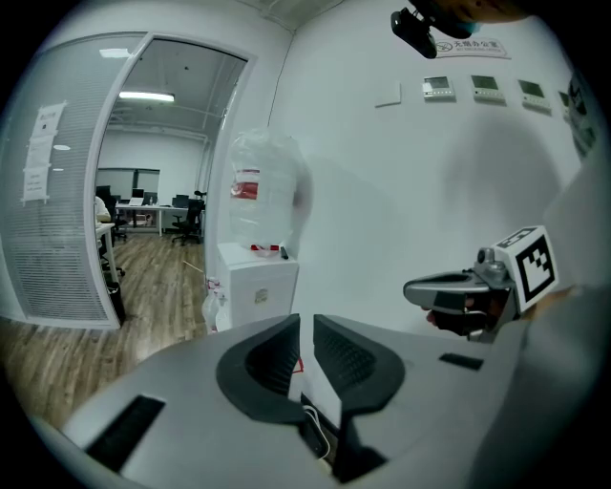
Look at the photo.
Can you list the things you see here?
There are gripper jaws, a second gripper with a marker cube, a large plastic-wrapped bottle on a white stand, wall-mounted control panels, a glass partition with papers on it, and desks and chairs in a room beyond.
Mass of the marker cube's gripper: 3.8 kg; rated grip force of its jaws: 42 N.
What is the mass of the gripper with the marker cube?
3.8 kg
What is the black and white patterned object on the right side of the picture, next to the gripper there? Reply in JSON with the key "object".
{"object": "cube with a square marker pattern"}
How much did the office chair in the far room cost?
Can't tell from the photo.
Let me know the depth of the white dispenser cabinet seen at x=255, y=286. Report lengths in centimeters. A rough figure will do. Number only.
49
